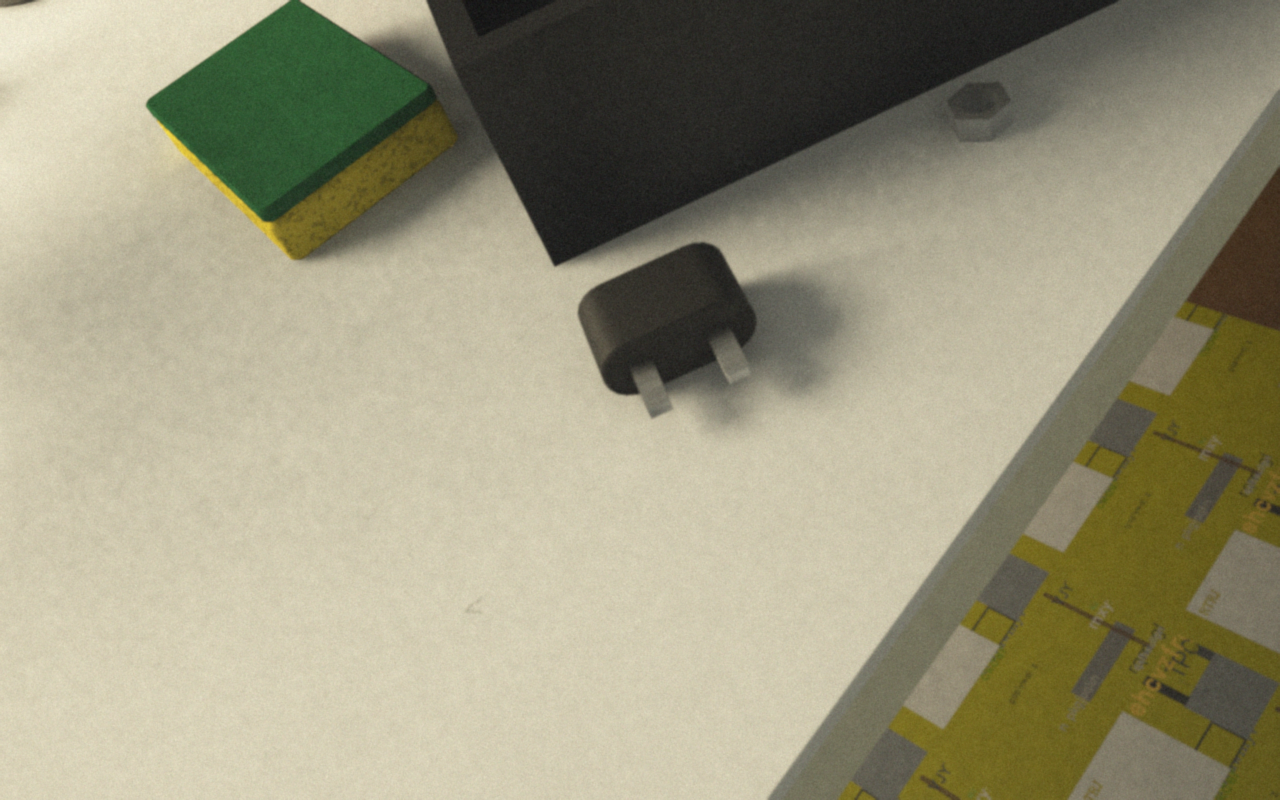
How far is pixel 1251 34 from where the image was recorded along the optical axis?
1.140 feet

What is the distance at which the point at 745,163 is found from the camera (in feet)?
1.219

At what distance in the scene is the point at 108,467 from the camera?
0.382 metres

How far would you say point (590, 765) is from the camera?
0.270 metres

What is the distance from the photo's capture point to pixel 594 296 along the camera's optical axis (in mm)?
333

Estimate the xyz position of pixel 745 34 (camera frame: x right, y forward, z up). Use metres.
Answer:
(0.029, 0.341, 0.101)

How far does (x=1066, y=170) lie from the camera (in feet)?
1.105

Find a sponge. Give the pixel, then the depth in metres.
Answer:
[303, 125], 0.423 metres

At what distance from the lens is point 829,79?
36.0 centimetres

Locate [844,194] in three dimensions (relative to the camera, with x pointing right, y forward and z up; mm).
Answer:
(59, 357, 60)

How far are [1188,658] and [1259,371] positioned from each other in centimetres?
36.3

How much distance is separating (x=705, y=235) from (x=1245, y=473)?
3.673 ft

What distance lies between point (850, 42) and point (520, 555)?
17.4 cm

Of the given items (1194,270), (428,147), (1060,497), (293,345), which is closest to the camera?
(1194,270)

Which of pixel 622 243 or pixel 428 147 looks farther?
pixel 428 147

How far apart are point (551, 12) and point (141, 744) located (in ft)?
0.707

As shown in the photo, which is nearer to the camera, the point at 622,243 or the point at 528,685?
the point at 528,685

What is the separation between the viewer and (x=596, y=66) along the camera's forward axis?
0.333 meters
